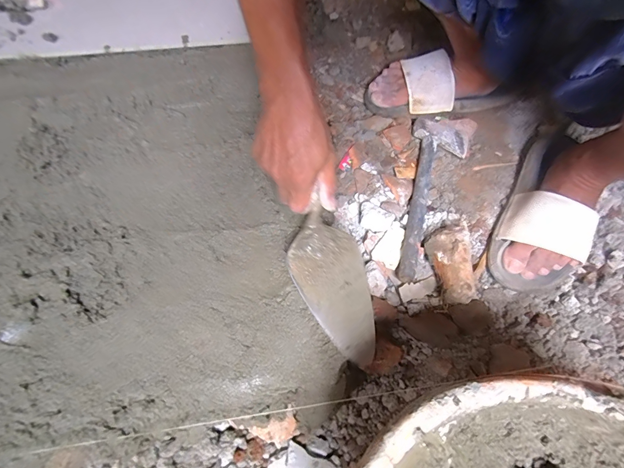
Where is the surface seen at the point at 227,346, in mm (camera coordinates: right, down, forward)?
(-95, 128, 351)

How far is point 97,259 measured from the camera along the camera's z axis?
38.7 centimetres

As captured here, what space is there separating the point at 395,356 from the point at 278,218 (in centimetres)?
22.9

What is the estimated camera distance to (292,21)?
0.888ft

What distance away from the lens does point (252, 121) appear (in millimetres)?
485

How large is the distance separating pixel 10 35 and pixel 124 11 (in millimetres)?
252

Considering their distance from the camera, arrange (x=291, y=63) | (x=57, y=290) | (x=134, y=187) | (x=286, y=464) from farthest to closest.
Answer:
1. (x=134, y=187)
2. (x=57, y=290)
3. (x=286, y=464)
4. (x=291, y=63)

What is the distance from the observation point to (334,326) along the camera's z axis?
340mm

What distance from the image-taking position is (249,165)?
44.6 centimetres

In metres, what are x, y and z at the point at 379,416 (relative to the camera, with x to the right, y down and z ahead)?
(0.081, 0.216, 0.368)

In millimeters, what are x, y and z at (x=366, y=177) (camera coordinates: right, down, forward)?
(87, -90, 488)

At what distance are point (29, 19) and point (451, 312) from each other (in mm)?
897

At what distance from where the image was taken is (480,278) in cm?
44.4

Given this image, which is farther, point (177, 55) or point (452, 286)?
point (177, 55)

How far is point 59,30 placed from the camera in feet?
2.022

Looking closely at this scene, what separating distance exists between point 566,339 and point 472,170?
0.268 meters

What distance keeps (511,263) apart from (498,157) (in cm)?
19.6

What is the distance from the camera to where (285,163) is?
0.302 m

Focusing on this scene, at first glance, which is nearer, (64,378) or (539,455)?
(539,455)

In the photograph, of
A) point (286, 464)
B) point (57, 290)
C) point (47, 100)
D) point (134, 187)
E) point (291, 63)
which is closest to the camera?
point (291, 63)

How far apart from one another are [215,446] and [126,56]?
0.629 meters

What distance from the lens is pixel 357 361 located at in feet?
1.103

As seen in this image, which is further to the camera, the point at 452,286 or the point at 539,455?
the point at 452,286
